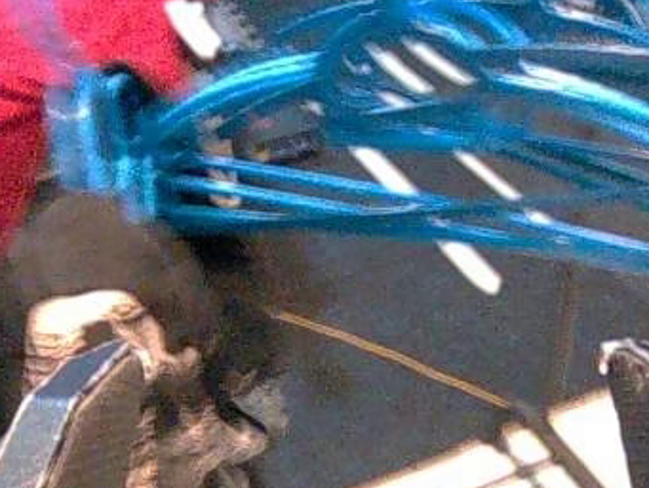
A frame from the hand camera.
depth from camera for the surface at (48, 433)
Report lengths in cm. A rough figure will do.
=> Around 8 centimetres.
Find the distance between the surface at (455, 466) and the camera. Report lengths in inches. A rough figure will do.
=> Close to 40 inches.
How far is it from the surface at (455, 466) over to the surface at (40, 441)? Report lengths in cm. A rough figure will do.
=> The distance is about 100 centimetres.
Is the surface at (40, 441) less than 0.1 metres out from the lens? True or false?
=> true
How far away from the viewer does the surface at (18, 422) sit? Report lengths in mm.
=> The camera is 83 millimetres from the surface at (18, 422).
